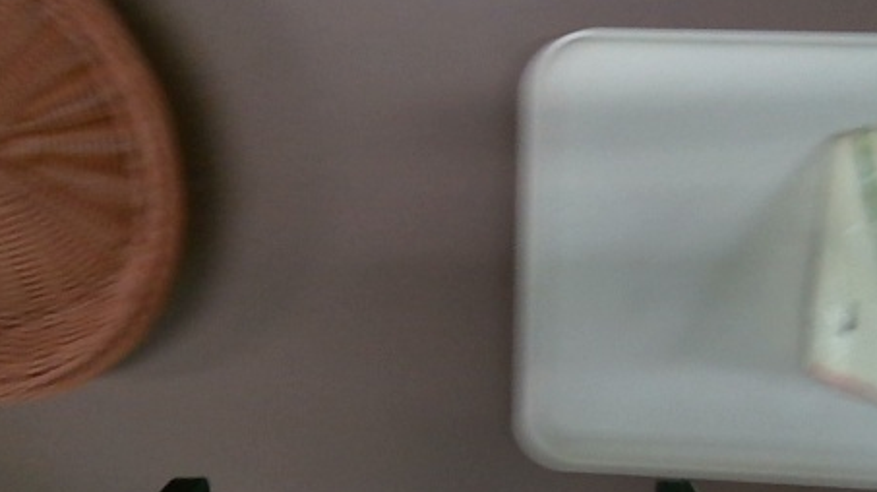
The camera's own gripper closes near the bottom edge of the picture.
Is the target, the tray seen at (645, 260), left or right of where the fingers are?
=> Right.
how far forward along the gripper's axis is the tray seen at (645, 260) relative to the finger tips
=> 27.3 cm.
